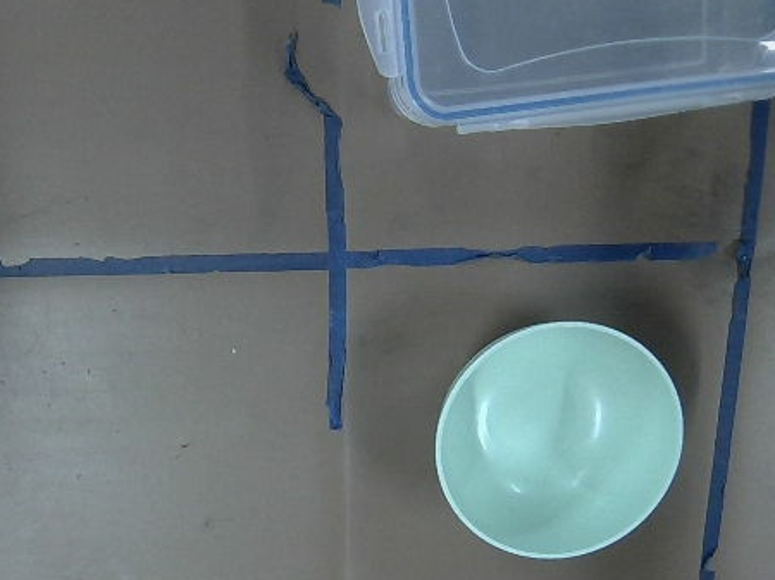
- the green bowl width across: 13.3 cm
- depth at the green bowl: 48.3 cm
